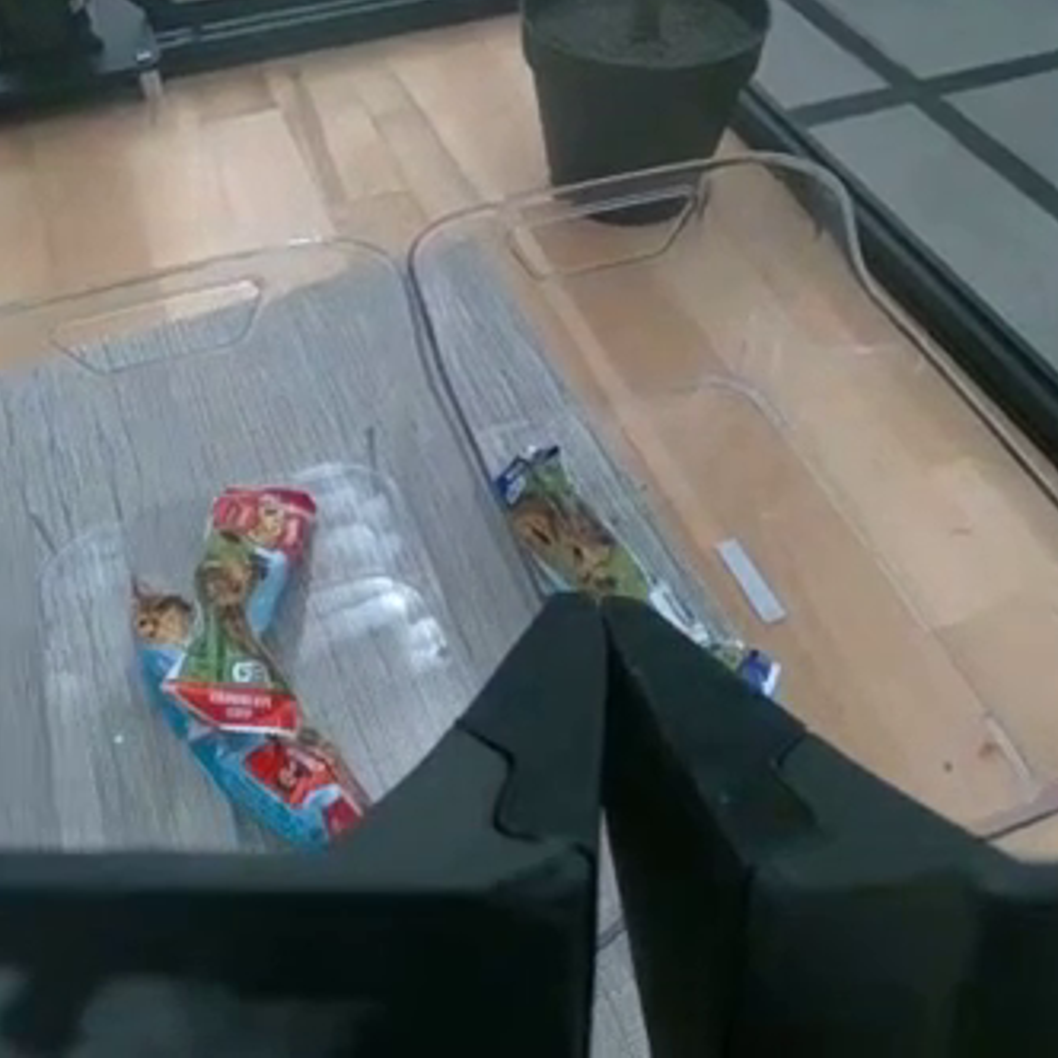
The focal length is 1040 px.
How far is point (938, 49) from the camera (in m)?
2.316
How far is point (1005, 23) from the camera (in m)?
2.401
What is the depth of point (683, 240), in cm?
53.8
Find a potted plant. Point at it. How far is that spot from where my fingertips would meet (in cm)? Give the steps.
Where the fingertips would meet: at (592, 652), depth ≈ 10.9 cm
Potted plant: at (645, 23), depth ≈ 50.4 cm
Ahead = object depth − fingertip depth = 50.4 − 10.9 = 39.5 cm
Right of the fingertips ≈ 6.4 cm
Down from the fingertips ≈ -24.0 cm
Total distance = √(ahead² + right² + down²) = √(39.5² + 6.4² + (-24.0)²) = 46.7 cm
